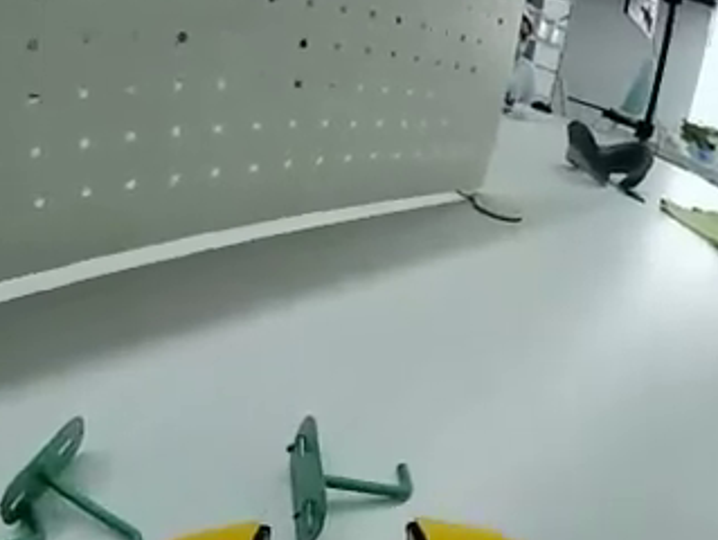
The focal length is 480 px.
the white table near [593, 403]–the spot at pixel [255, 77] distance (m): 0.251
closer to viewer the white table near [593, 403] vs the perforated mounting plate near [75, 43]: perforated mounting plate
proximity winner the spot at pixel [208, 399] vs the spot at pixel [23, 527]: spot at pixel [23, 527]
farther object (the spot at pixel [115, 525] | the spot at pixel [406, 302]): spot at pixel [406, 302]
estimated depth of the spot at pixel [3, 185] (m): 0.178
